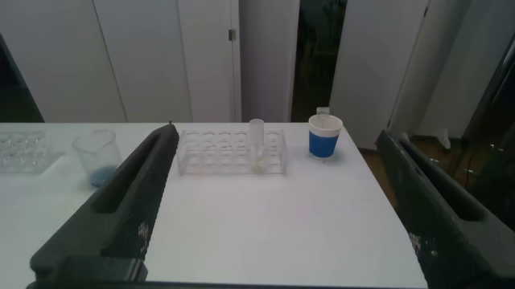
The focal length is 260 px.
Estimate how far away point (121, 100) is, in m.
1.533
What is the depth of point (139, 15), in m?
1.280
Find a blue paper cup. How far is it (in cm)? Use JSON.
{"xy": [326, 124], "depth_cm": 62.1}
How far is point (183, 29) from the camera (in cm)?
131.1
